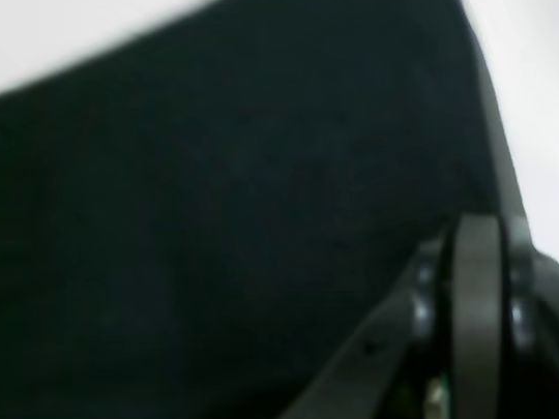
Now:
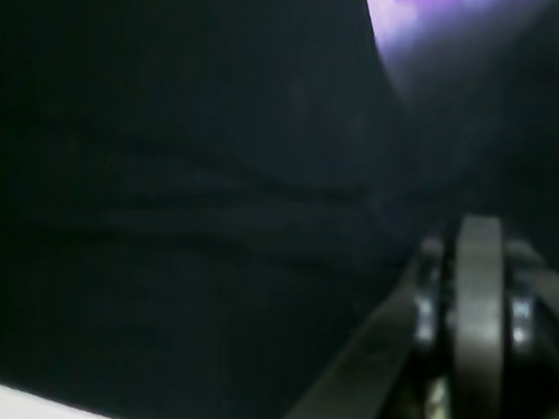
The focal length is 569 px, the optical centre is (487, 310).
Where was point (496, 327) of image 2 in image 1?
moved
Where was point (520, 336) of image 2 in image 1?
moved
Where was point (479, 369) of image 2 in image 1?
moved
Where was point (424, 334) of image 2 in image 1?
on the gripper
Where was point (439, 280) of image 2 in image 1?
on the gripper
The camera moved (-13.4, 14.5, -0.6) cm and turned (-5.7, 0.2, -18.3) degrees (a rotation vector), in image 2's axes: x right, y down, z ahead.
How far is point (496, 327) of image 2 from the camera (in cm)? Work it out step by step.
Same point in image 1: it moved, so can't triangulate
Depth by eye ≈ 9.5 cm
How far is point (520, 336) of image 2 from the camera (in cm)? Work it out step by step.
Same point in image 1: it moved, so can't triangulate
Depth by eye ≈ 9.5 cm
